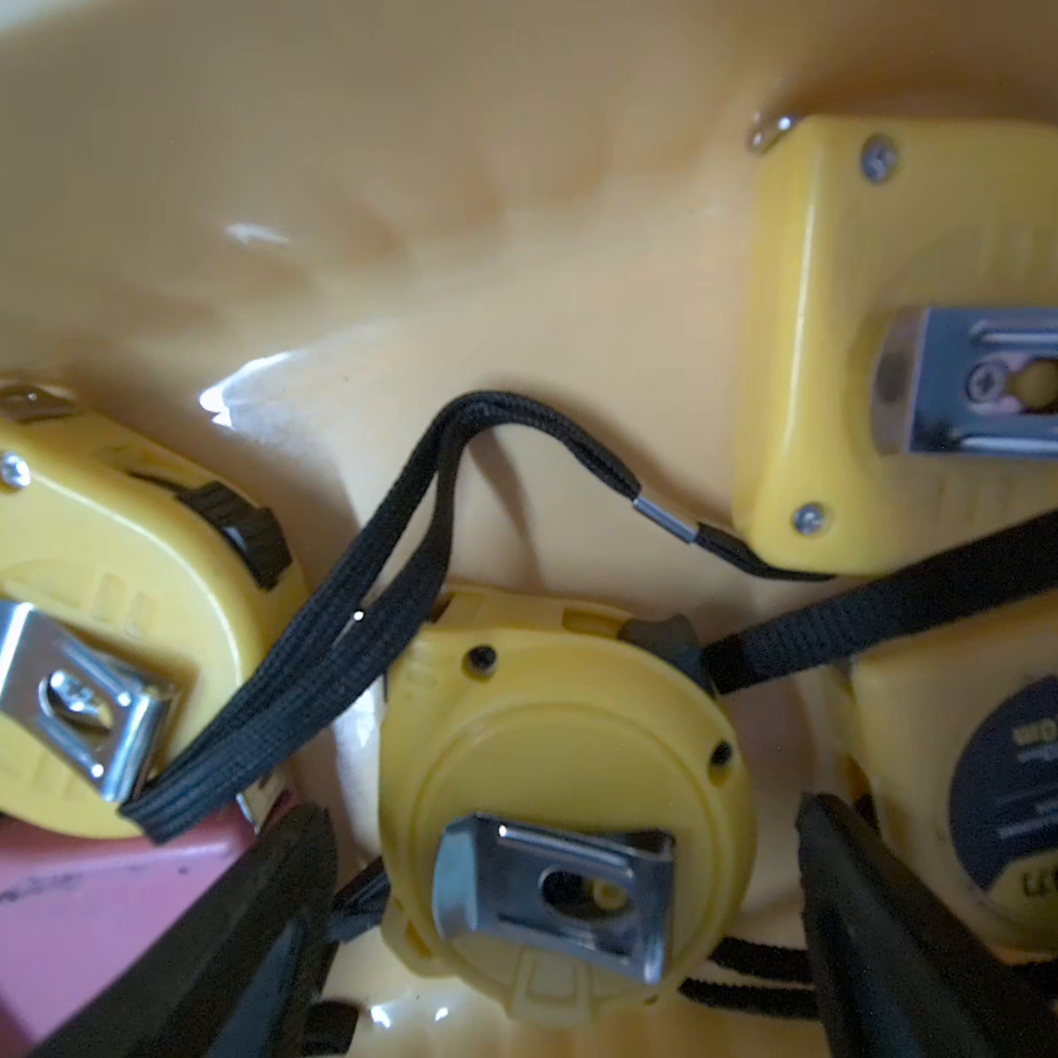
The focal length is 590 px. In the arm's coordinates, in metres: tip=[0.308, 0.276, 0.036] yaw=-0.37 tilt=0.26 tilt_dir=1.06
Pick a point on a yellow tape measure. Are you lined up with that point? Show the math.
Yellow tape measure: at (549, 715)
Where the gripper would land: (564, 852)
Gap right in the image ~ -0.003 m
Gap up in the image ~ 0.026 m
Image right, in the arm's axes = (cos(yaw), sin(yaw)) = (cos(-0.37), sin(-0.37)) = (0.932, -0.362)
Image up, in the arm's axes = (-sin(yaw), cos(yaw)) = (0.362, 0.932)
Move = gap right * image right + gap up * image up = -0.003 * (0.932, -0.362) + 0.026 * (0.362, 0.932) = (0.007, 0.025) m
Target = tip + move = (0.308, 0.276) + (0.007, 0.025) = (0.315, 0.301) m
Distance to move = sqrt(0.007**2 + 0.025**2) = 0.026 m
Lined up (within 0.02 m)? 0.026 >= 0.02, so no
